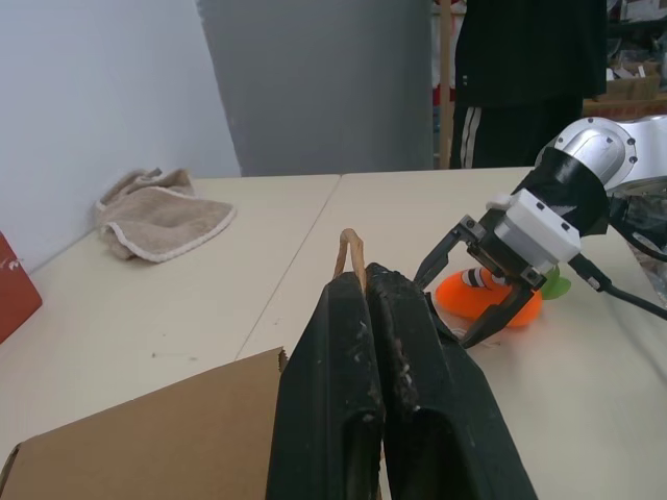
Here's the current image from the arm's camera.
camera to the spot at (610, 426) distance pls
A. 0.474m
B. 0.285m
B
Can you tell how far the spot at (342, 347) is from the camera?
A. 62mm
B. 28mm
A
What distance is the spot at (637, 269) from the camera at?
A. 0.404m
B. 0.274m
A
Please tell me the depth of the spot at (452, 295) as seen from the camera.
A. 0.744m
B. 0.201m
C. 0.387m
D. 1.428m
C
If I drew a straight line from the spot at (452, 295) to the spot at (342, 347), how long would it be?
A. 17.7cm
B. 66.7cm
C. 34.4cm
C
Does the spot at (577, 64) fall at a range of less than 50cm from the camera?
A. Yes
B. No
B
